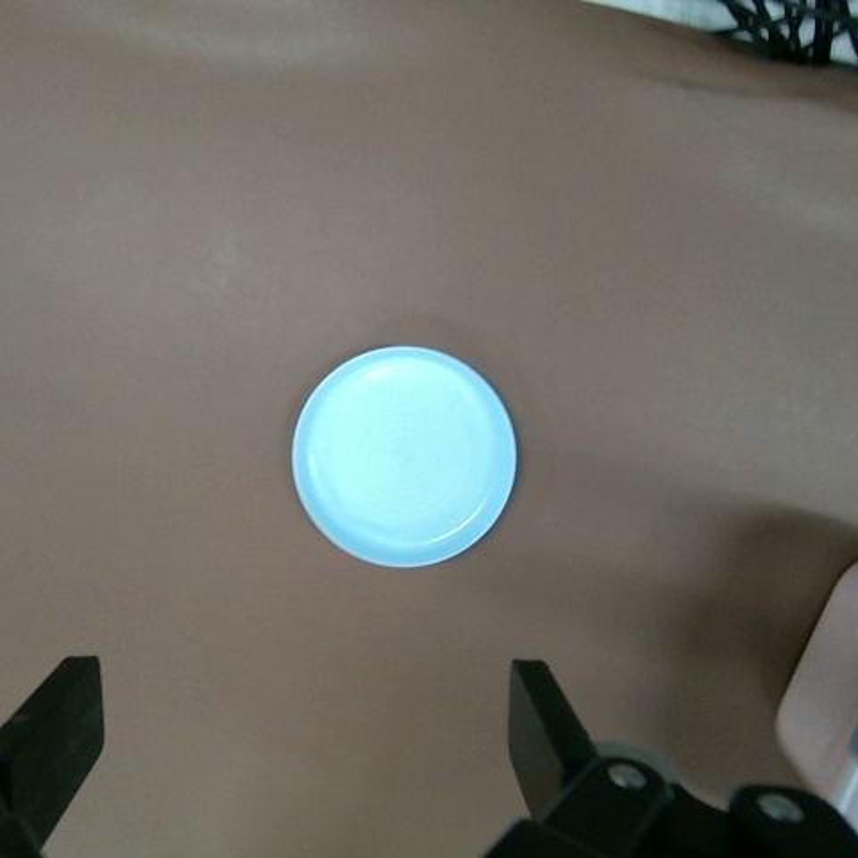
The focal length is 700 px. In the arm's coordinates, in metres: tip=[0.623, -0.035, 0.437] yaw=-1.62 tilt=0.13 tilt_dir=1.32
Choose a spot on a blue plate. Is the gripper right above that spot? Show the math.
Blue plate: at (404, 456)
Where the gripper would land: (400, 476)
Offset right in the image ~ 0.004 m
Offset up in the image ~ 0.017 m
Image right, in the arm's axes = (cos(yaw), sin(yaw)) = (cos(-1.62), sin(-1.62)) = (-0.049, -0.999)
Image up, in the arm's axes = (-sin(yaw), cos(yaw)) = (0.999, -0.049)
Move = offset right * image right + offset up * image up = 0.004 * (-0.049, -0.999) + 0.017 * (0.999, -0.049) = (0.017, -0.005) m
Target = tip + move = (0.623, -0.035) + (0.017, -0.005) = (0.640, -0.040) m
Length of the move = sqrt(0.017**2 + (-0.005)**2) = 0.018 m
Lined up (within 0.02 m)? 0.018 < 0.02, so yes
